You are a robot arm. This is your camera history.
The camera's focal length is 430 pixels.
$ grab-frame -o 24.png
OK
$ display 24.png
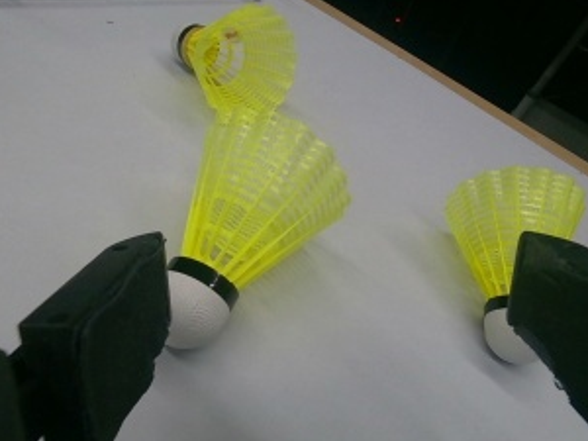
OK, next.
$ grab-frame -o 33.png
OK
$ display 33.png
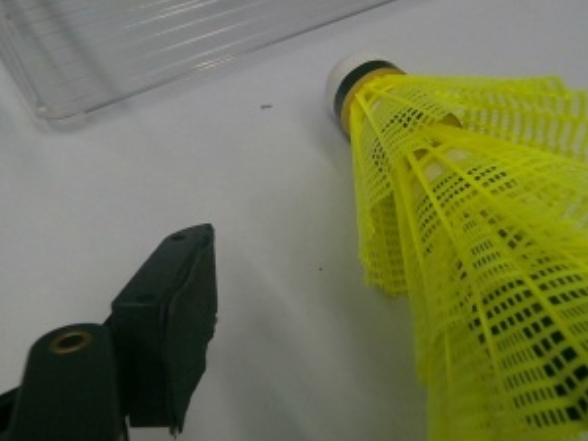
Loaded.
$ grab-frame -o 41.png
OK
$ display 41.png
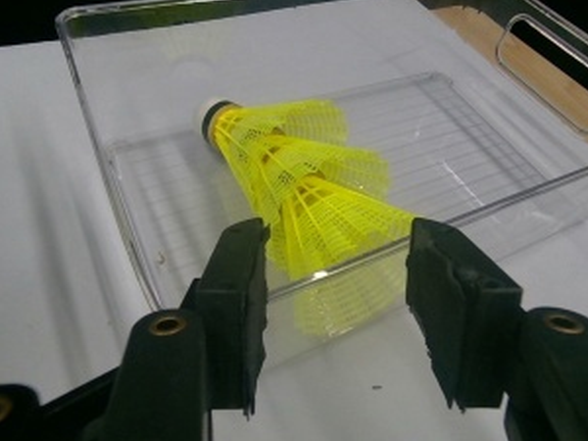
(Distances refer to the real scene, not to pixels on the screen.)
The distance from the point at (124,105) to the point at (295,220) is 159 mm.
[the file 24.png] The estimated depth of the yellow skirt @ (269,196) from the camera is 144 mm.
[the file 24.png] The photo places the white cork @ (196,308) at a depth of 129 mm.
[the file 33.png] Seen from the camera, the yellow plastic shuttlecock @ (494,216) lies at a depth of 81 mm.
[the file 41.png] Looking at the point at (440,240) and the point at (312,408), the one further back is the point at (312,408).
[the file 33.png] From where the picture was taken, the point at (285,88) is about 168 mm away.
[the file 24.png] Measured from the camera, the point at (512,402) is 168 mm away.
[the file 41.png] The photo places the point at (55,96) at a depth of 259 mm.
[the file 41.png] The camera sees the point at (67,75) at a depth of 272 mm.
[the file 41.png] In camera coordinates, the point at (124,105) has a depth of 263 mm.
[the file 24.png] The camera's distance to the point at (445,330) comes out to 185 mm.
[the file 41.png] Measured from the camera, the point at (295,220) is 167 mm away.
